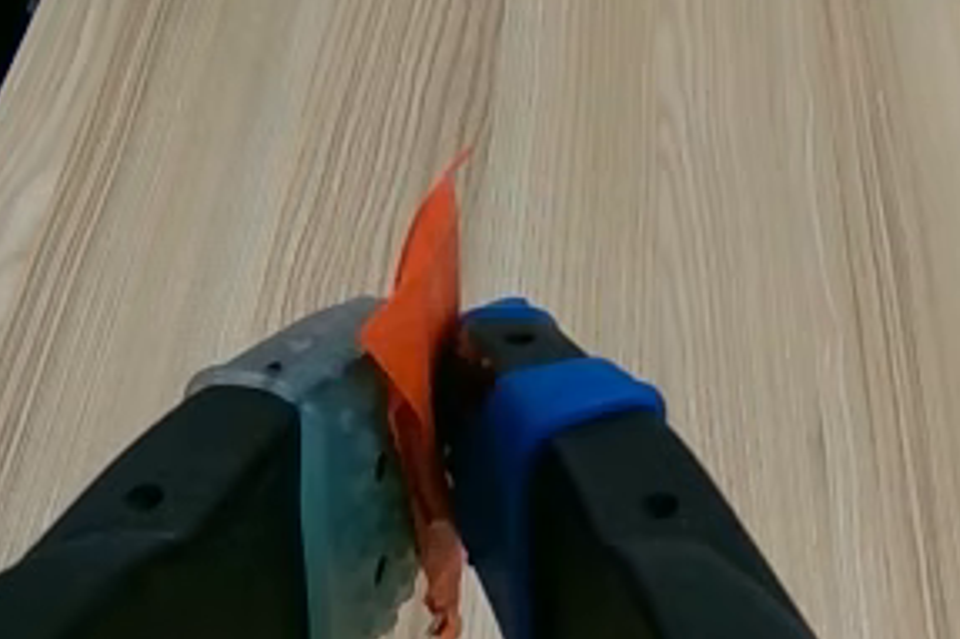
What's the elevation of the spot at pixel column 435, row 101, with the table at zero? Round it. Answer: About 0.00m
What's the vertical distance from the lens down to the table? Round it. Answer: About 0.40m
